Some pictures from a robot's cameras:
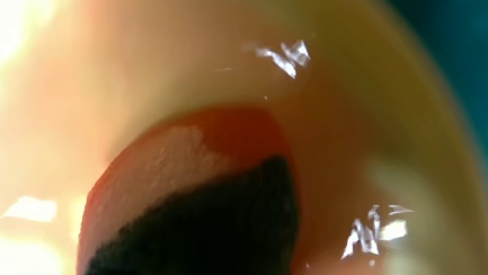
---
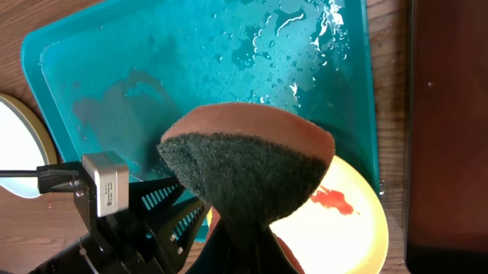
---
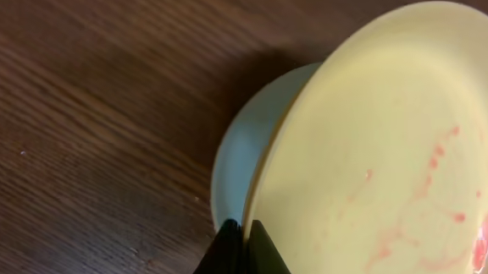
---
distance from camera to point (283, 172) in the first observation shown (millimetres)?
Around 82 mm.
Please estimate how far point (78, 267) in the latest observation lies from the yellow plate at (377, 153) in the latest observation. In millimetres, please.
About 208 mm, straight-line.
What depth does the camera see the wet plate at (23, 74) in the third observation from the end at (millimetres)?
The wet plate at (23, 74) in the third observation from the end sits about 94 mm away.
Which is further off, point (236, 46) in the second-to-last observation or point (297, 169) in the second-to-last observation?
Point (236, 46) in the second-to-last observation is farther.
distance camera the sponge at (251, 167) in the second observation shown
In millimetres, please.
It's 71 mm away.
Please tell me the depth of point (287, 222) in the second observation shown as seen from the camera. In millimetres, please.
279 mm from the camera.
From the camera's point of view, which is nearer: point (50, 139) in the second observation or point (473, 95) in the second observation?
The closer one is point (473, 95) in the second observation.
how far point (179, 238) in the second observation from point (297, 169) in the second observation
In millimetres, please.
Around 211 mm, point to point.
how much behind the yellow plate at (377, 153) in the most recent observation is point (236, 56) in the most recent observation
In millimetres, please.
It's 89 mm deeper.
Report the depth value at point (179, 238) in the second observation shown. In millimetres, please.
About 244 mm from the camera.
